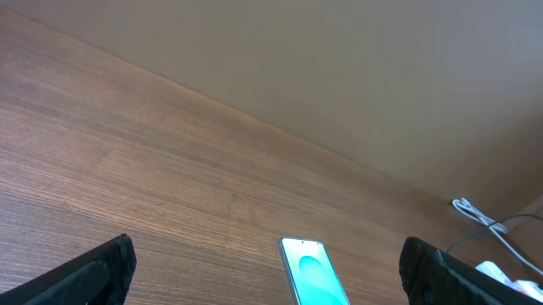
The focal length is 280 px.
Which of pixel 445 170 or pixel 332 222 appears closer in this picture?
pixel 332 222

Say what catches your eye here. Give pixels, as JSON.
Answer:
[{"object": "white cable", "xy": [493, 229]}]

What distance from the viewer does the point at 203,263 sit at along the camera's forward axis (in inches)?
10.87

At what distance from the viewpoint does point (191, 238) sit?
29.3cm

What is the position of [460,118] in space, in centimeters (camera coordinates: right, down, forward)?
(46.9, -8.8, 67.7)

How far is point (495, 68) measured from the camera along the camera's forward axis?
0.611 meters

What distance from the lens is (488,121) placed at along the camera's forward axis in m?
0.689

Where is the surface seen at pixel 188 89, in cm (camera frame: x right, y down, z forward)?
(-17.6, -13.6, 58.2)

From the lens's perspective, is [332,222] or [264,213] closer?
[264,213]

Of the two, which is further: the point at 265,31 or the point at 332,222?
the point at 265,31

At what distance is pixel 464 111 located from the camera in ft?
2.188

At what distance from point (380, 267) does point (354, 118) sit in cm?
35.4

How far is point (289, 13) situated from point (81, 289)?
1.802 ft

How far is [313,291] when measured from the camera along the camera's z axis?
1.004ft

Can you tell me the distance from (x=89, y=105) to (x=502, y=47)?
79.9cm

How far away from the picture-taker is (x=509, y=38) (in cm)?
57.7

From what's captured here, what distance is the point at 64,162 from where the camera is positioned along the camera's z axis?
29.0cm

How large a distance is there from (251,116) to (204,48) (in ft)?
0.572
